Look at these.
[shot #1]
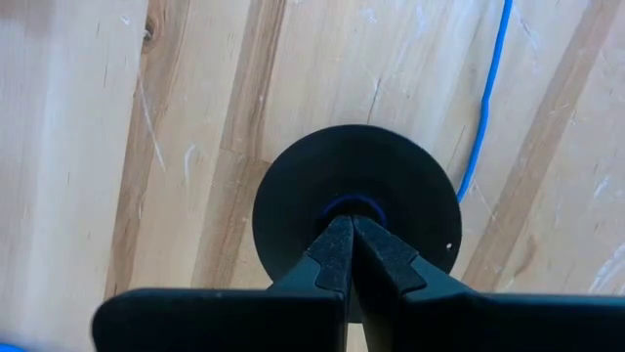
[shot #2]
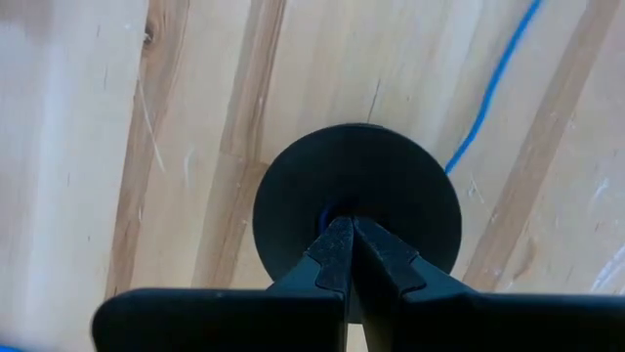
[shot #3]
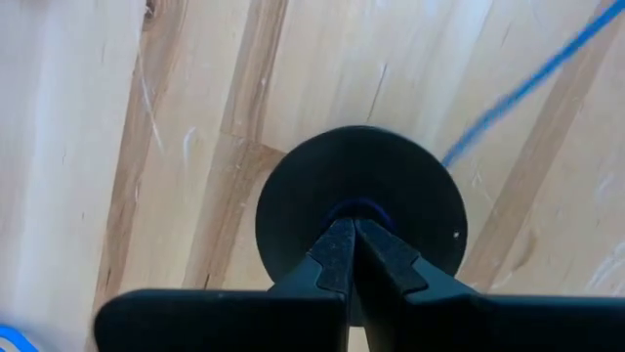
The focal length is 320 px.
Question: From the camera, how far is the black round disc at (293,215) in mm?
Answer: 123 mm

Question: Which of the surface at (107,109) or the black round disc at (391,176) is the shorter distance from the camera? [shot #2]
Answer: the black round disc at (391,176)

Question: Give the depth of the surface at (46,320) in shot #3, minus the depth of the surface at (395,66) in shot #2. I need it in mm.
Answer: 33 mm

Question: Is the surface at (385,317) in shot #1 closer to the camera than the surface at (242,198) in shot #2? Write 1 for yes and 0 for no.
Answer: 1

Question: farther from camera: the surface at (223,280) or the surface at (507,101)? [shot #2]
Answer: the surface at (223,280)

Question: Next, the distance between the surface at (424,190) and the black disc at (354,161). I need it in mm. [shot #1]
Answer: 28 mm

